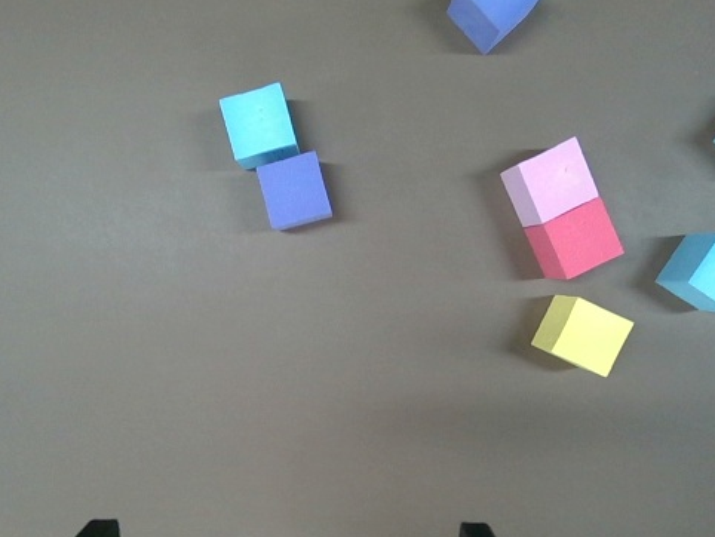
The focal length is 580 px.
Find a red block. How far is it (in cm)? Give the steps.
Location: (576, 242)
Endpoints: (563, 216), (587, 270)
Size in the image = √((587 − 563)² + (270 − 216)²) = 59 px
Physical size ≈ 5.8 cm
Distance from the camera = focal length × physical size / size in the image = 580 × 5.8 / 59 = 57.0 cm
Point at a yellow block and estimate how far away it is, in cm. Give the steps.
Location: (582, 333)
Endpoints: (545, 316), (619, 350)
Size in the image = √((619 − 545)² + (350 − 316)²) = 81 px
Physical size ≈ 7.9 cm
Distance from the camera = focal length × physical size / size in the image = 580 × 7.9 / 81 = 56.6 cm
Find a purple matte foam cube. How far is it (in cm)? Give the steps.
Location: (552, 183)
Endpoints: (537, 156), (565, 212)
Size in the image = √((565 − 537)² + (212 − 156)²) = 63 px
Physical size ≈ 6.0 cm
Distance from the camera = focal length × physical size / size in the image = 580 × 6.0 / 63 = 55.2 cm
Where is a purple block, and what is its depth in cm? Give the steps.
Location: (292, 183)
Endpoints: (285, 159), (303, 225)
Size in the image = √((303 − 285)² + (225 − 159)²) = 68 px
Physical size ≈ 6.5 cm
Distance from the camera = focal length × physical size / size in the image = 580 × 6.5 / 68 = 55.4 cm
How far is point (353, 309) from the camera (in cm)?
62.5
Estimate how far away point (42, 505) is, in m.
0.657
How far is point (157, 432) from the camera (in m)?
0.644
